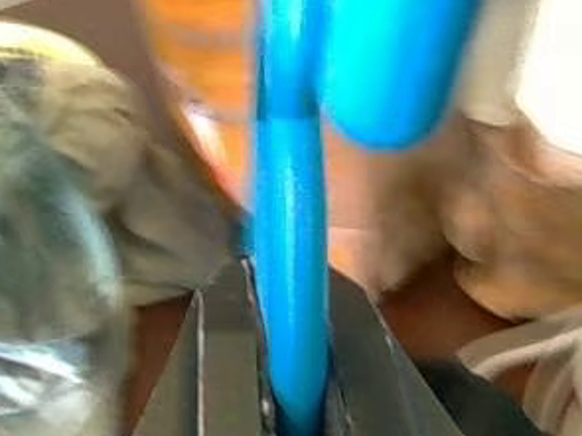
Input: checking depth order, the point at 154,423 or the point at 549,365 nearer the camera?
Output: The point at 154,423.
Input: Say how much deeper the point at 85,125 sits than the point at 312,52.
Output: 44 cm.
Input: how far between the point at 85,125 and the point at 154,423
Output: 47 cm.
